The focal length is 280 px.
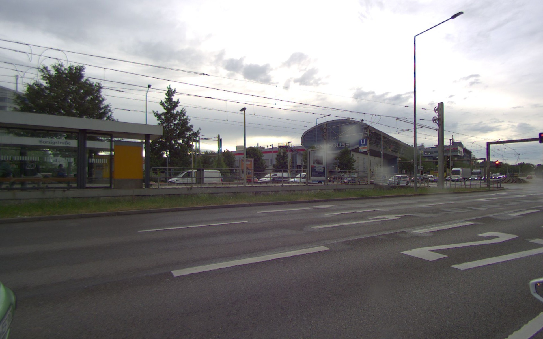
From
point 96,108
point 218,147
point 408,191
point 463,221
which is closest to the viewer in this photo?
point 463,221

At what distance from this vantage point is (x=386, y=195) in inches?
660

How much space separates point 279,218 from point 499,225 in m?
6.17

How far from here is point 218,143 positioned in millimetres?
48584

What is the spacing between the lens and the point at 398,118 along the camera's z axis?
2742 cm

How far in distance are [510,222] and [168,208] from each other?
36.3 feet

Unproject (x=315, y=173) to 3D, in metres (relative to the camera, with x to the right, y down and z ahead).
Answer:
(2.65, 0.11, 17.49)

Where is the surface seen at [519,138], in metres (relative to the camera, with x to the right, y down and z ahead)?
(27.48, -3.61, 31.07)

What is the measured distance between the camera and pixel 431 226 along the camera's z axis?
747 cm

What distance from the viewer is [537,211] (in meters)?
10.3

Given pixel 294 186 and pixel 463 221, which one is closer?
pixel 463 221

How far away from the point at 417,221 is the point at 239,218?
5.36 meters

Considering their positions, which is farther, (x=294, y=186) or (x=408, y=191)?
(x=408, y=191)

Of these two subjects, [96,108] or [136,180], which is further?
[96,108]

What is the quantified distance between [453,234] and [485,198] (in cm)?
1099

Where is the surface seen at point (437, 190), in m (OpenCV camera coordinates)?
(12.11, 1.33, 20.59)

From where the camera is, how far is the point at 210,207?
1069 cm

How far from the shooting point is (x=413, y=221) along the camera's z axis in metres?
8.24

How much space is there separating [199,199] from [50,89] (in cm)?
2716

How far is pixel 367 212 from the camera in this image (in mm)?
9992

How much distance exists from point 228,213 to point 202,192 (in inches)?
154

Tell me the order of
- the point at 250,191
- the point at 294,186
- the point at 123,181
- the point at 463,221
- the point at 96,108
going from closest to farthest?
the point at 463,221 → the point at 123,181 → the point at 250,191 → the point at 294,186 → the point at 96,108

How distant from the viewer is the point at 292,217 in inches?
342
